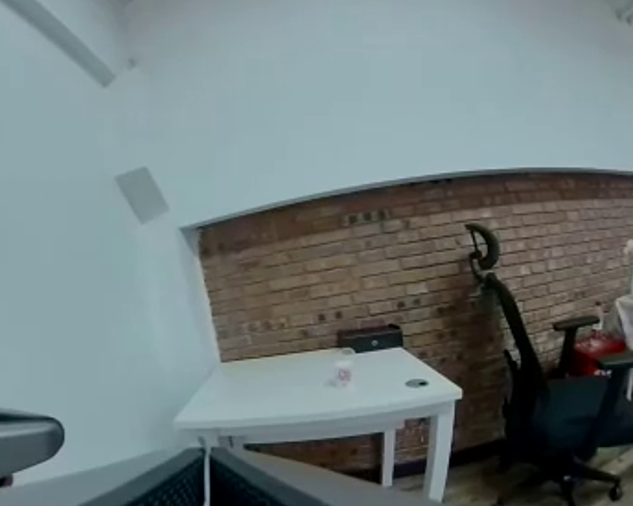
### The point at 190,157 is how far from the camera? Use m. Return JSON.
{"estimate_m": 1.141}

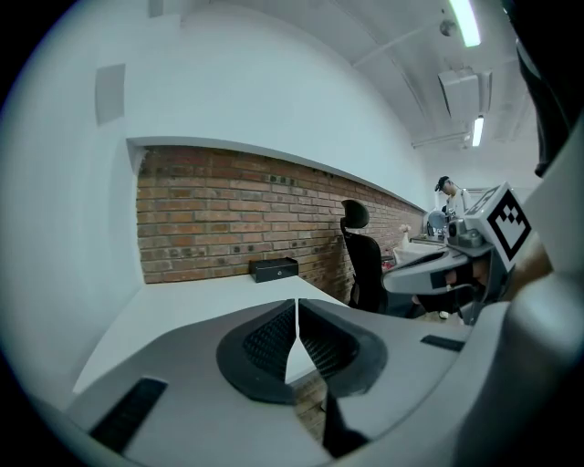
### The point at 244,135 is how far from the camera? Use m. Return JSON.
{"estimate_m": 0.550}

